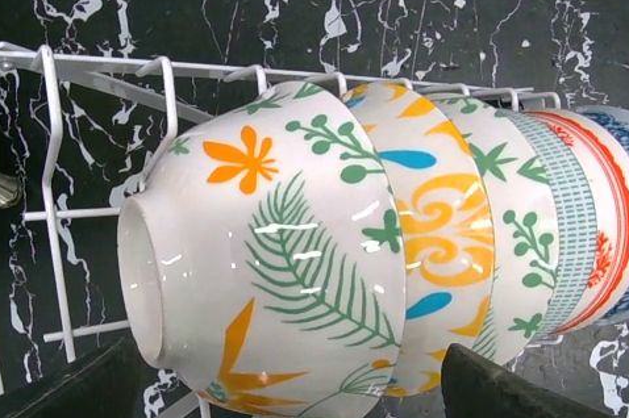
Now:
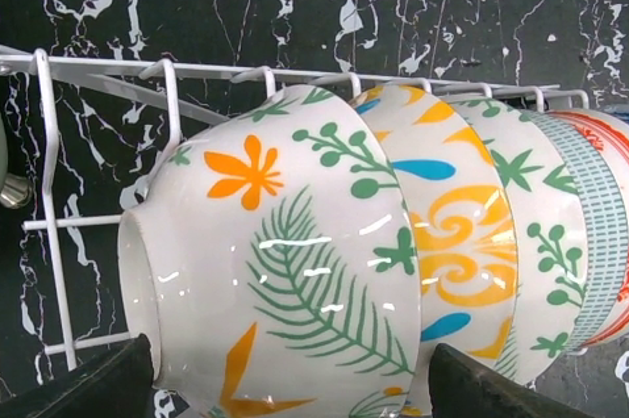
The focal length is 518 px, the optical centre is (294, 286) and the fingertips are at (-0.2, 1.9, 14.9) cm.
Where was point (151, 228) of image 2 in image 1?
[154, 213]
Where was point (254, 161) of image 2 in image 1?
[250, 149]
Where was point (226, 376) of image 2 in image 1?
[225, 351]
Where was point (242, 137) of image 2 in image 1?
[238, 128]
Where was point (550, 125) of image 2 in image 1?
[524, 122]
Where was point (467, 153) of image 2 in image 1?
[447, 144]
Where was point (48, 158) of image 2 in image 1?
[50, 150]
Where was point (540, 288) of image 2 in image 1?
[515, 271]
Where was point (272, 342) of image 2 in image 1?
[268, 316]
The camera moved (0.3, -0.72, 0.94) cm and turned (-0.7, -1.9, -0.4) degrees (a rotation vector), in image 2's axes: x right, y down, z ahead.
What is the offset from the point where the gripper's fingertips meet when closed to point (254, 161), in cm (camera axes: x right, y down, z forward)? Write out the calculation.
Match in image 1: (250, 149)
Lens distortion: small
With the camera's turn undone = (250, 149) rotated by (0.7, 1.9, 0.4) degrees = (268, 142)
Shift in y = 142 - 161 = -19 px
Pixels from centre = 142 - 286 = -144 px
Depth = (focal length × move down - pixels from centre × move ahead) / shift = (518 × (-0.72) - (-144) × 0.94) / (-19) = (-372.96 - (-135.36)) / (-19) = -237.6 / (-19) = 12.5 cm
Right of the camera = (x - centre x) × depth / focal length = (254 - 294) × 12.5 / 518 = -1.0 cm
Down from the camera = (y - centre y) × depth / focal length = (161 - 286) × 12.5 / 518 = -3.0 cm
From the fingertips = (right, down, depth) - fingertips = (-1.0, -3.0, 12.5) - (-0.2, 1.9, 14.9) = (-0.8, -4.9, -2.4) cm
Would the fingertips close on that exact spot? no
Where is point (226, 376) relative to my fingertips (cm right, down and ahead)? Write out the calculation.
Match in image 1: (225, 351)
Lens distortion: small
With the camera's turn undone = (225, 351) rotated by (0.7, 1.9, 0.4) degrees = (242, 344)
Shift in y = 344 - 376 = -32 px
Pixels from centre = 344 - 286 = 58 px
Depth = (focal length × move down - pixels from centre × move ahead) / shift = (518 × (-0.72) - 58 × 0.94) / (-32) = (-372.96 - 54.52) / (-32) = -427.48 / (-32) = 13.4 cm
Right of the camera = (x - centre x) × depth / focal length = (226 - 294) × 13.4 / 518 = -1.8 cm
Down from the camera = (y - centre y) × depth / focal length = (376 - 286) × 13.4 / 518 = 2.3 cm
From the fingertips = (right, down, depth) - fingertips = (-1.8, 2.3, 13.4) - (-0.2, 1.9, 14.9) = (-1.6, 0.4, -1.5) cm
Would the fingertips close on that exact spot? yes
